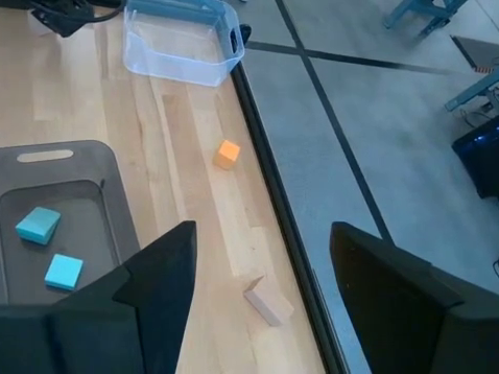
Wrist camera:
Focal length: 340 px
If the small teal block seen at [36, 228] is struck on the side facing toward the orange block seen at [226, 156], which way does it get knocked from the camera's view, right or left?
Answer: Left.
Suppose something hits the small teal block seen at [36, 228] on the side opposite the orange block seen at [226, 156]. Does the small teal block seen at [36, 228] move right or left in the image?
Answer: Right.
